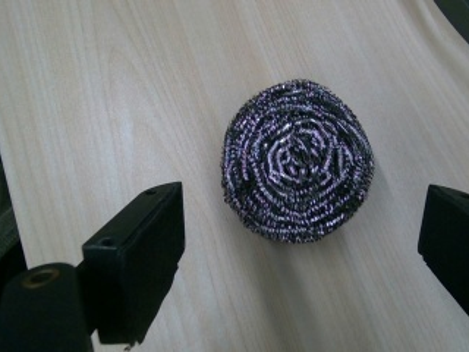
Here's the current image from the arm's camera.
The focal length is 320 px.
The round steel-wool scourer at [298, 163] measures 6 cm across.
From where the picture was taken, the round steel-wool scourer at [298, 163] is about 12 cm away.
